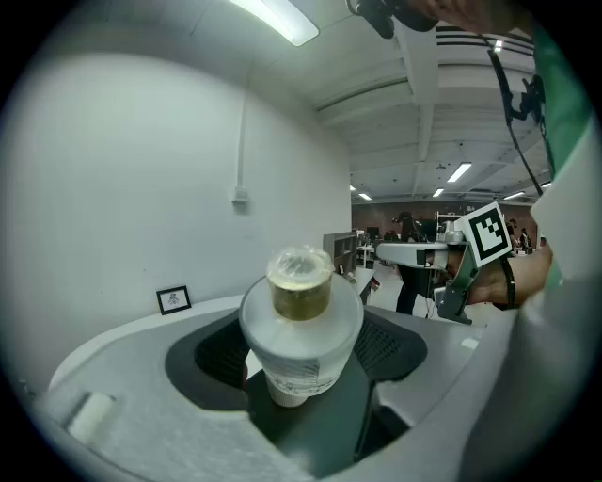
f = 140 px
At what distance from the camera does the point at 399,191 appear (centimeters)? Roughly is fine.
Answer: roughly 487 centimeters
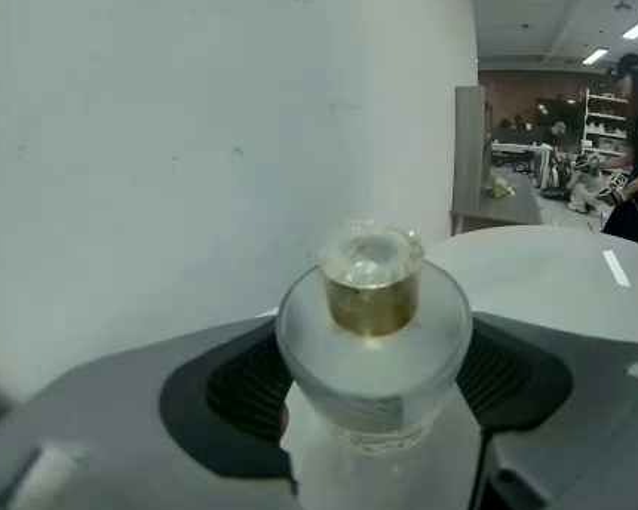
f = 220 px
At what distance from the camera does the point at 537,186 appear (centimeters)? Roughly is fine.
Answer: roughly 261 centimeters
